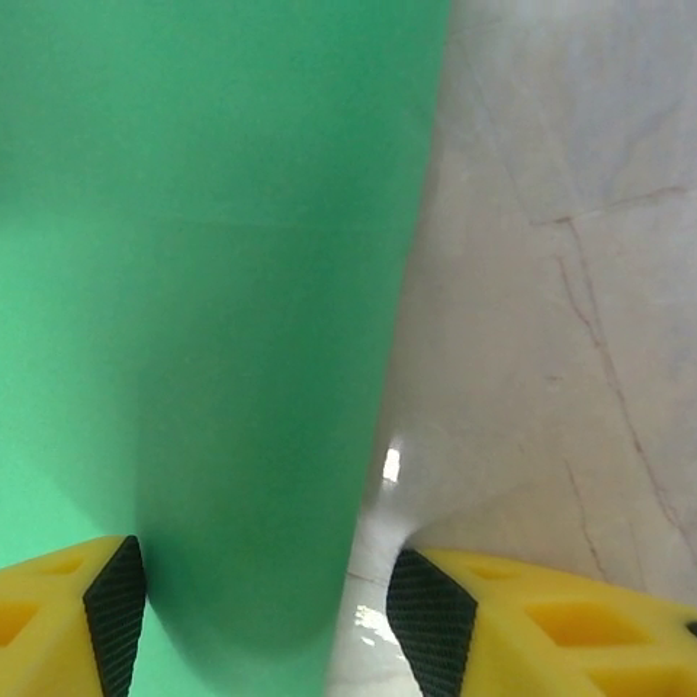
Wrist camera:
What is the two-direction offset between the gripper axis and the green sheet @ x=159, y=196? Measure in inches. left 0.7 inches; up 2.2 inches
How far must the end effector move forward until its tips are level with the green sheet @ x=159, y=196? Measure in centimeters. about 1.4 centimeters
